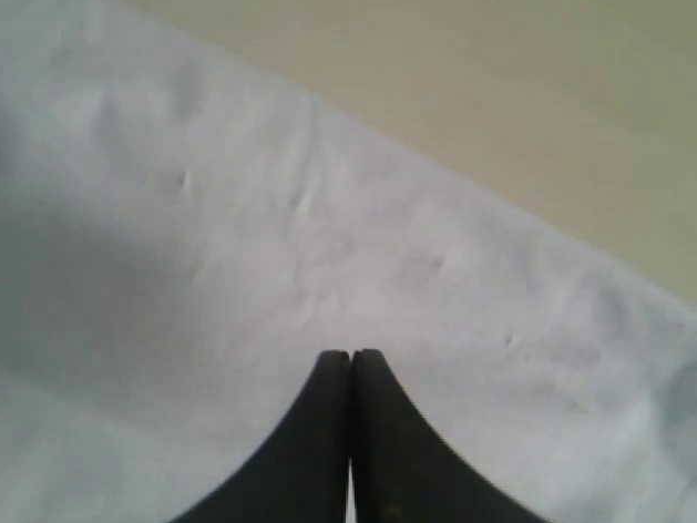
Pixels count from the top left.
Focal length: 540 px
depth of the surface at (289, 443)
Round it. 8 cm
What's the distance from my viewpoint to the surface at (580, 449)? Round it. 17 cm
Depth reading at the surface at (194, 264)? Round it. 16 cm
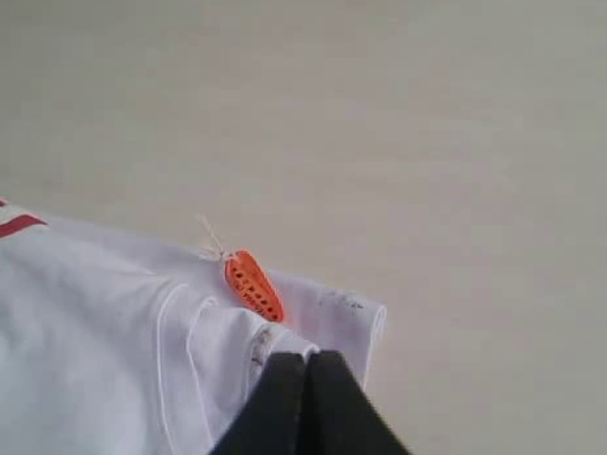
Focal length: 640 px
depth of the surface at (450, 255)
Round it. 36 cm
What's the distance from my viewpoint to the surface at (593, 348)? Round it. 32 cm
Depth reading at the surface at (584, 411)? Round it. 30 cm
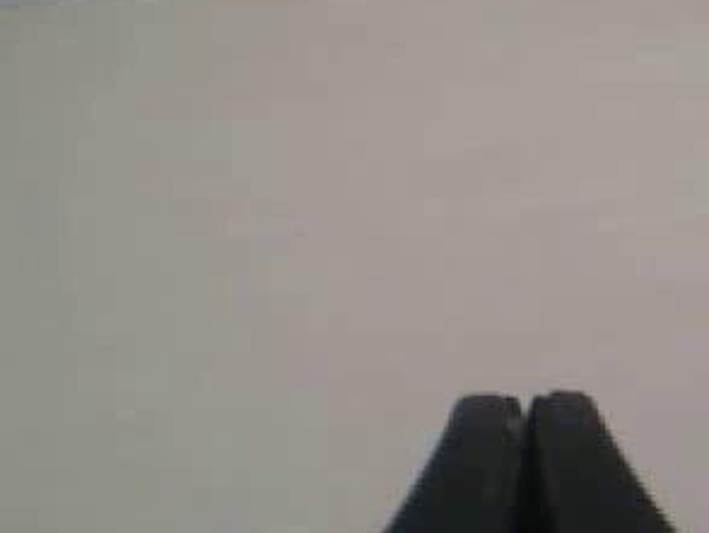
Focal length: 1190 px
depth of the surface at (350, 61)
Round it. 56 cm
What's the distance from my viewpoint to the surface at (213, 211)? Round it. 48 cm
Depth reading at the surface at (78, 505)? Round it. 37 cm
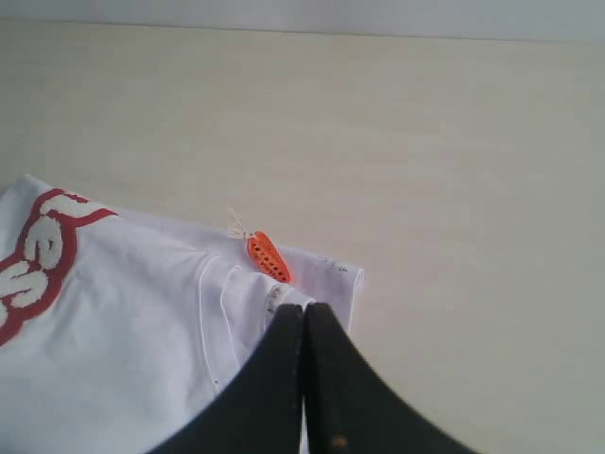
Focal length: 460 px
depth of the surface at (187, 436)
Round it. 6 cm
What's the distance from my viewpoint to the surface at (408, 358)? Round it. 30 cm
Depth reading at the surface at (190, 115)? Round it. 50 cm
